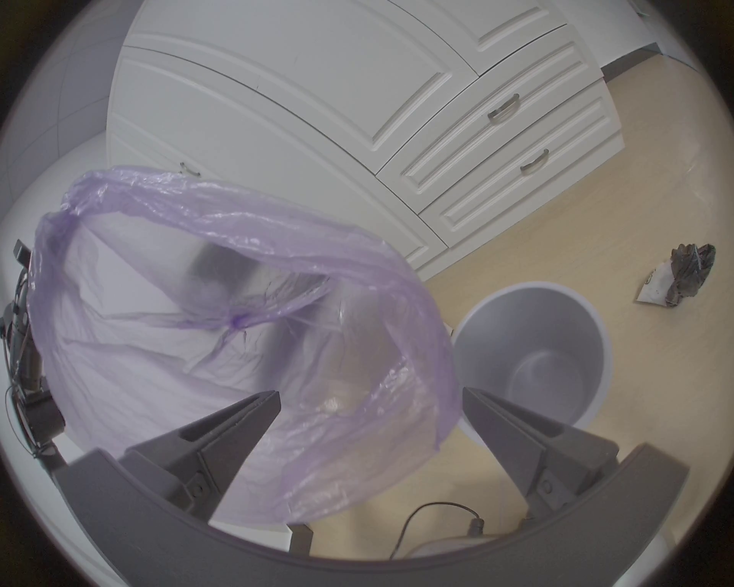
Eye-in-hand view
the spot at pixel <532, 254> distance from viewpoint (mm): 478
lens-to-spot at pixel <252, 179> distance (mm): 566
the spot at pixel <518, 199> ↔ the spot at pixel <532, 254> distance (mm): 186
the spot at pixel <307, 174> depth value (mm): 548
